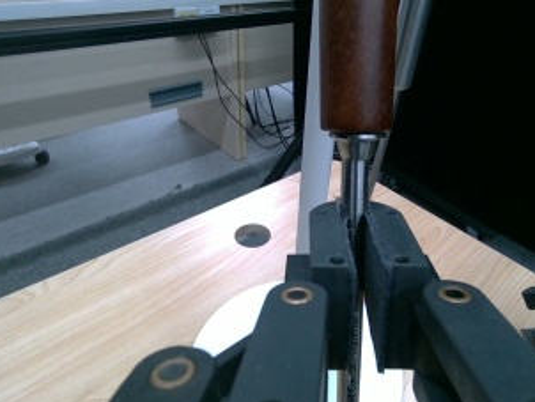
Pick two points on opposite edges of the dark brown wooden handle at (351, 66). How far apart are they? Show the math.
Real size ≈ 1.8 cm
Edges: (321, 66), (394, 66)
Size in pixels = 394 − 321 = 73 px
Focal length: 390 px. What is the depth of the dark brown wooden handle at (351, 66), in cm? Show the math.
Distance from the camera = focal length × real size / size in pixels = 390 × 1.8 / 73 = 9.6 cm
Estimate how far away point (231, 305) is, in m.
0.423
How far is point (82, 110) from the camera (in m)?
1.245
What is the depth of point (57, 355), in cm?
37.4
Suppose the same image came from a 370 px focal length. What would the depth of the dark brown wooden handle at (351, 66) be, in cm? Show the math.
Distance from the camera = focal length × real size / size in pixels = 370 × 1.8 / 73 = 9.1 cm
